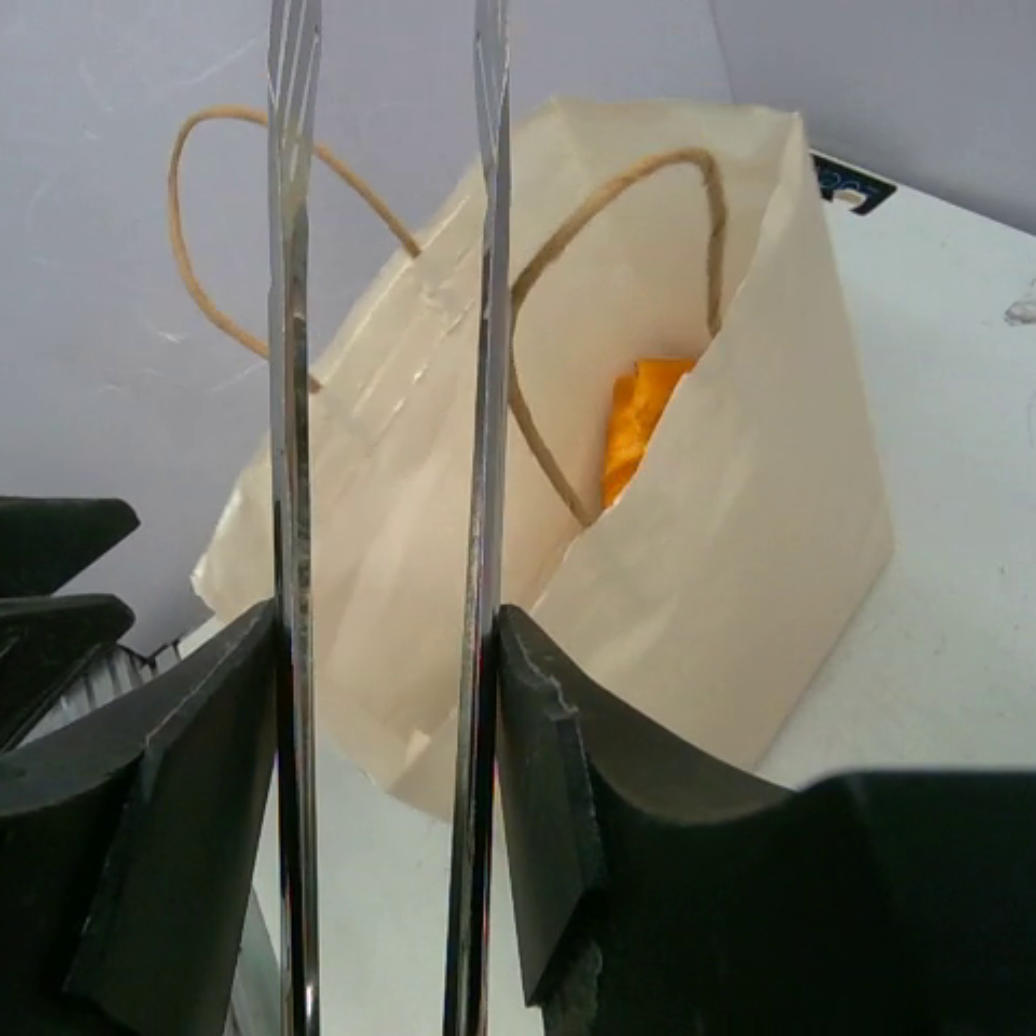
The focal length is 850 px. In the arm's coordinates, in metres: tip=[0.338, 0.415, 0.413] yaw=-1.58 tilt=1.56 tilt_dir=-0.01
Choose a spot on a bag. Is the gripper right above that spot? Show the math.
Bag: pixel (704, 594)
Spot straight below the gripper: (769, 995)
Offset right in the picture: about 0.038 m, ignoring height (the point only appears left of the landing spot because of the viewpoint)
Offset up in the picture: about 0.089 m
Picture right, in the arm's axes = (cos(yaw), sin(yaw)) = (cos(-1.58), sin(-1.58)) = (-0.009, -1.000)
Picture up, in the arm's axes = (-sin(yaw), cos(yaw)) = (1.000, -0.009)
Move = offset right * picture right + offset up * picture up = 0.038 * (-0.009, -1.000) + 0.089 * (1.000, -0.009) = (0.089, -0.039) m
New position = tip + move = (0.338, 0.415) + (0.089, -0.039) = (0.427, 0.376) m
Distance to move = sqrt(0.089^2 + (-0.039)^2) = 0.097 m
Lined up (within 0.02 m)? 0.097 >= 0.02, so no
